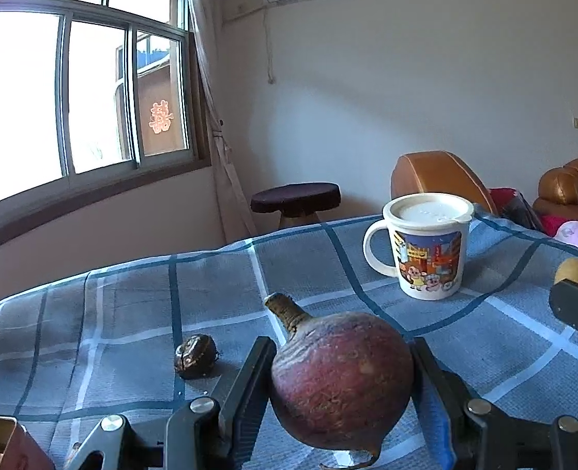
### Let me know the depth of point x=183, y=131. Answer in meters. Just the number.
2.218

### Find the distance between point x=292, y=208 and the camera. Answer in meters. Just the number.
2.065

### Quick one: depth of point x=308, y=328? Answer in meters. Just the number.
0.098

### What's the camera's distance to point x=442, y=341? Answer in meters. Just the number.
0.243

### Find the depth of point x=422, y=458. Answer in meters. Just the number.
0.141

